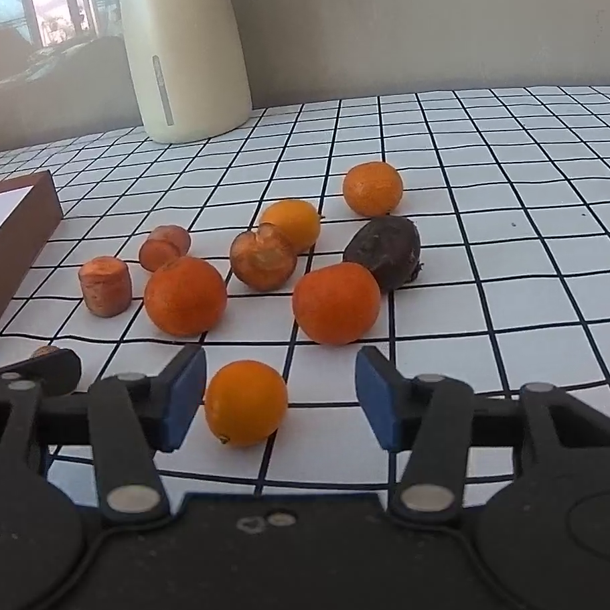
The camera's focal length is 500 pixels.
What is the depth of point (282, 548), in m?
0.049
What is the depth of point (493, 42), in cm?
55.8
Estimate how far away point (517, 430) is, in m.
0.082
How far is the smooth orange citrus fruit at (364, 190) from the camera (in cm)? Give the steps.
Real size ≈ 3.9 cm
Edge pixels: (343, 194), (402, 184)
Apparent size = √((402 − 343)² + (194 − 184)²) = 60 px
Depth = focal length × real size / apparent size = 500 × 3.9 / 60 = 32.5 cm
